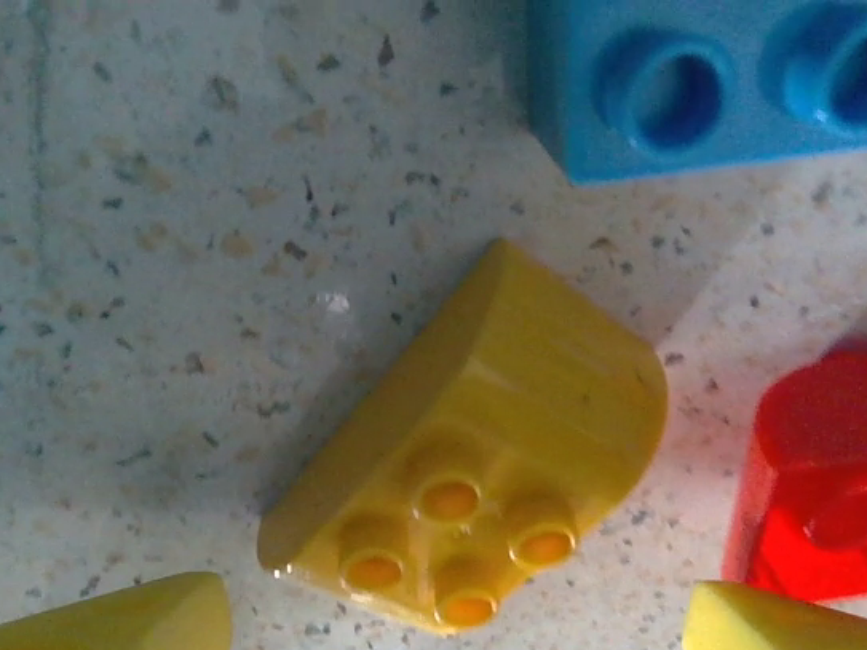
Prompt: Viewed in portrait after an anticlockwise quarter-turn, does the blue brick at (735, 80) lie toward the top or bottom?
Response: top

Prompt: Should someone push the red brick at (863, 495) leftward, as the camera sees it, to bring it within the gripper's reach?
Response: yes

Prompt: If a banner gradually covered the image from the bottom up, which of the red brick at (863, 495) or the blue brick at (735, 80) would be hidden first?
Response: the red brick

